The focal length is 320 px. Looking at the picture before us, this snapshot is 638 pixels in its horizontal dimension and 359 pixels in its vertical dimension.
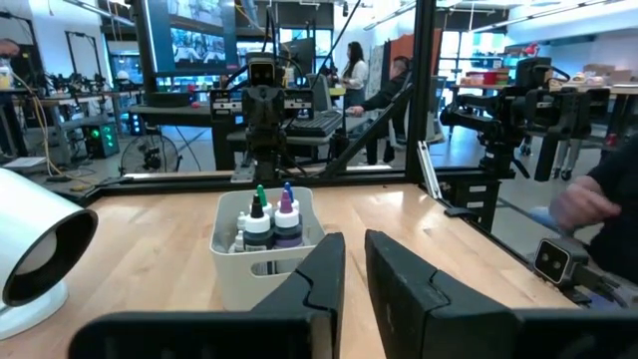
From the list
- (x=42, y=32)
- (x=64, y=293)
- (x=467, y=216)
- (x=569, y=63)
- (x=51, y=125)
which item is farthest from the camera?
(x=569, y=63)

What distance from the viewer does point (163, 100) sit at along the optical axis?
1232 millimetres

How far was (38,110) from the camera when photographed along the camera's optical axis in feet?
11.24

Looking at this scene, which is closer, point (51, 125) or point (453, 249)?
point (453, 249)

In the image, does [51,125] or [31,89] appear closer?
[31,89]

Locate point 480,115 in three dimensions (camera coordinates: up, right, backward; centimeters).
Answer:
(18.1, 42.3, -85.3)

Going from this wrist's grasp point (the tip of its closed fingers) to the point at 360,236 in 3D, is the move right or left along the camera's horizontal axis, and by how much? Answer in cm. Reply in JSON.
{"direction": "right", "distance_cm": 5.5}

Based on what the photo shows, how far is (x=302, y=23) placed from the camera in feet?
14.32

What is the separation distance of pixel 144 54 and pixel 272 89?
87.2cm

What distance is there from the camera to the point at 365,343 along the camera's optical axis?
0.33 metres

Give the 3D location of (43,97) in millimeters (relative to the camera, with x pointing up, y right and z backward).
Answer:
(948, -3066, -3523)

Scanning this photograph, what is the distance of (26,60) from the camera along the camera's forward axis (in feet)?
11.69

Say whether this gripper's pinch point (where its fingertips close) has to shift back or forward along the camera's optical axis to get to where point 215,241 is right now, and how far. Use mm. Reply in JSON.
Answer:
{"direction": "forward", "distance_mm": 295}

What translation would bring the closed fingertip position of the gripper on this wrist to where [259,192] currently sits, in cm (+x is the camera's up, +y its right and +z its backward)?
(0.7, -8.6, -28.7)

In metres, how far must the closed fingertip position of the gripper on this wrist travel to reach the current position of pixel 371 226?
0.48

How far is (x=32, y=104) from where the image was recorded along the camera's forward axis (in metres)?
3.58

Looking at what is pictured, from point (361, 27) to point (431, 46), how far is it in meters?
4.43

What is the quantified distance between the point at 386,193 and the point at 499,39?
16.415ft

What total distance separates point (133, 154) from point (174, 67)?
239.7cm

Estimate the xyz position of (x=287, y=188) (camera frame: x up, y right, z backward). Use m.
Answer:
(-0.007, -0.042, -0.403)

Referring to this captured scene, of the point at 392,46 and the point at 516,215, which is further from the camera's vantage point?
the point at 392,46

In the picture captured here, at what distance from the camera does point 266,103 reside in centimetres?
53.8

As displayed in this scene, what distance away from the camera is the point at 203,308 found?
0.37m

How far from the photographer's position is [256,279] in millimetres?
325

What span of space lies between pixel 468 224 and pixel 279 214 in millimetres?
378

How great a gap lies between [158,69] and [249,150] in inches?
27.68

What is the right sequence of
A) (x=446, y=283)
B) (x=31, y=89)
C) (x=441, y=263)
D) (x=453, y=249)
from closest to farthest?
(x=446, y=283) → (x=441, y=263) → (x=453, y=249) → (x=31, y=89)
